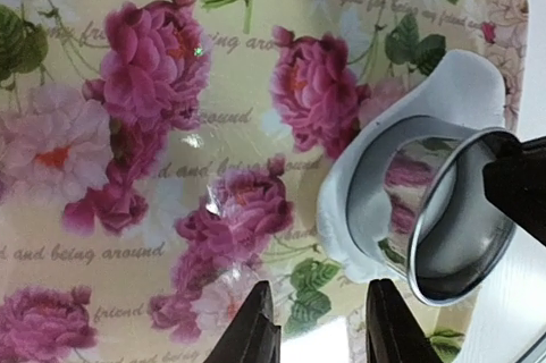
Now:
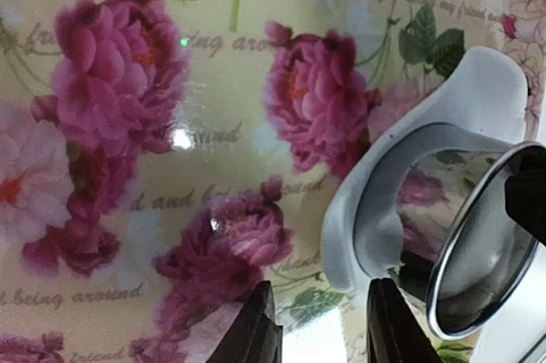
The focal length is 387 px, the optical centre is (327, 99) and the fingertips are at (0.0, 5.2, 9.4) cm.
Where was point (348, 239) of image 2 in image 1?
[342, 213]
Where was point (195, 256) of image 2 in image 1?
[210, 221]
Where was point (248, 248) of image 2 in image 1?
[254, 217]
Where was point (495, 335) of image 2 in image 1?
[489, 329]
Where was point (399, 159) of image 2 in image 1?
[385, 144]
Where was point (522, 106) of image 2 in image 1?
[501, 103]
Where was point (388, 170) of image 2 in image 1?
[376, 154]
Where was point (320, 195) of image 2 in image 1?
[317, 173]
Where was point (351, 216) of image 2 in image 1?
[344, 192]
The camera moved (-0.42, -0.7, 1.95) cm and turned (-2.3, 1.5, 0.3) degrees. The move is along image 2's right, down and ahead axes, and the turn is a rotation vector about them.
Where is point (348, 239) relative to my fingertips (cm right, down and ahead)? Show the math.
In image 1: (342, 213)
Lens distortion: small
With the camera's turn undone = (342, 213) rotated by (2.3, -1.5, -0.3) degrees = (332, 196)
Shift in y = 196 - 239 = -43 px
Pixels from centre = 196 - 99 = 97 px
Depth = (focal length · move down - pixels from centre · move ahead) / shift = (387 · (-0.7) - 97 · 1.95) / (-43) = (-270.9 - 189.15) / (-43) = -460.05 / (-43) = 10.7 cm
Right of the camera ≈ 0.6 cm
Down from the camera ≈ 4.1 cm
Offset = (right, down, depth) - fingertips = (0.6, 4.1, 10.7) - (0.0, 5.2, 9.4) = (0.6, -1.1, 1.3) cm
Between the fingers? no
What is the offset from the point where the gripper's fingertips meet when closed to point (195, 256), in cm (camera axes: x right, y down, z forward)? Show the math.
In image 1: (210, 221)
Lens distortion: too large to triangulate
Depth ≈ 8.4 cm
Right of the camera ≈ -3.1 cm
Down from the camera ≈ 3.8 cm
Offset = (right, down, depth) - fingertips = (-3.1, 3.8, 8.4) - (0.0, 5.2, 9.4) = (-3.1, -1.4, -1.0) cm
Between the fingers? maybe
